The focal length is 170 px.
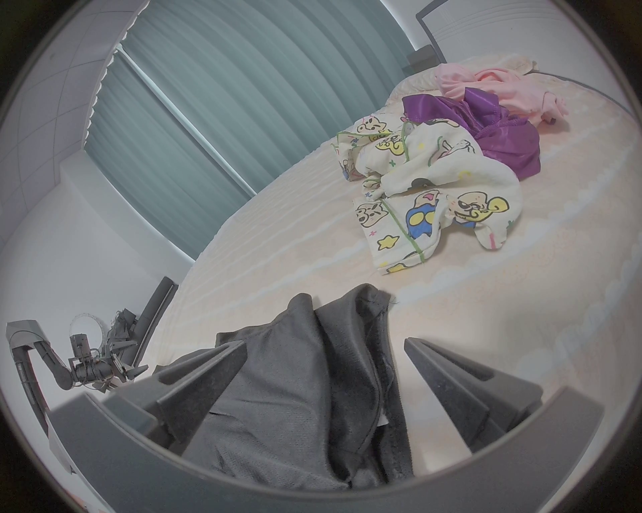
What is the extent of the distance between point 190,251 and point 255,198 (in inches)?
67.70

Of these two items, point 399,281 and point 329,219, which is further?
point 329,219

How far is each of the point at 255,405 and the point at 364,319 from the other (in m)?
0.132

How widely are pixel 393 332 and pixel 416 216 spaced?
9.7cm

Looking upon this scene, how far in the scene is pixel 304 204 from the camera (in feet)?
1.259

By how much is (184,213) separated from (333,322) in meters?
2.261

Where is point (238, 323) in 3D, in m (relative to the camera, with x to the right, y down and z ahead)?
(-0.125, 0.101, 0.238)

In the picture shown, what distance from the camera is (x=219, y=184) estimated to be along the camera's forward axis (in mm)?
1464

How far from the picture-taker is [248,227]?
61.0cm

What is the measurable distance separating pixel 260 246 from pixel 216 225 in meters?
1.796

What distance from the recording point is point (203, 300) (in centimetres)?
42.6

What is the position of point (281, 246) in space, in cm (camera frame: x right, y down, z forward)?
(-7.2, -1.8, 31.2)

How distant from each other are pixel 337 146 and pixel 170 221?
2.399m

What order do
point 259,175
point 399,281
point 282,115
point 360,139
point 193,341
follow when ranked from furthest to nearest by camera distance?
point 259,175 → point 282,115 → point 193,341 → point 360,139 → point 399,281

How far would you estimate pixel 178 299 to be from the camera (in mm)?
708

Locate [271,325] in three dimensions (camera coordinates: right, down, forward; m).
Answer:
(-0.055, 0.077, 0.181)

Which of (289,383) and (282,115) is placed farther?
(282,115)

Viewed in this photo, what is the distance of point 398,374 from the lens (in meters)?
0.092

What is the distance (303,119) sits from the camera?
1104mm

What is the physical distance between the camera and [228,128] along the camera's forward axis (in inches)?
44.02

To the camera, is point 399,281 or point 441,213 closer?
point 441,213

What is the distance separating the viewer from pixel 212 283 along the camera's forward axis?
18.26 inches

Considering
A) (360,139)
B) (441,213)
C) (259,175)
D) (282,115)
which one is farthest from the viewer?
(259,175)
